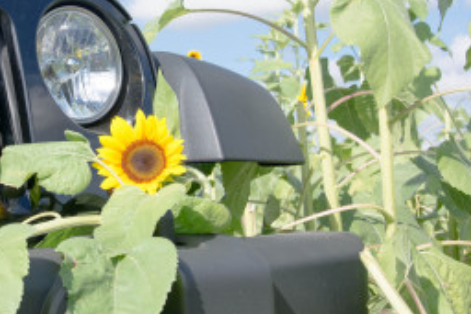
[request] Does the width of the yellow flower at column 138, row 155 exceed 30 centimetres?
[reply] no
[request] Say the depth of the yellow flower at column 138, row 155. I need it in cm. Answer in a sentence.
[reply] Its depth is about 213 centimetres.
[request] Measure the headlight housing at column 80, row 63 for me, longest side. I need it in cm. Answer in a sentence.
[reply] I make the headlight housing at column 80, row 63 about 18 centimetres.
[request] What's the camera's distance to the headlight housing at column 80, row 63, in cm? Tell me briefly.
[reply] Roughly 226 centimetres from the viewpoint.
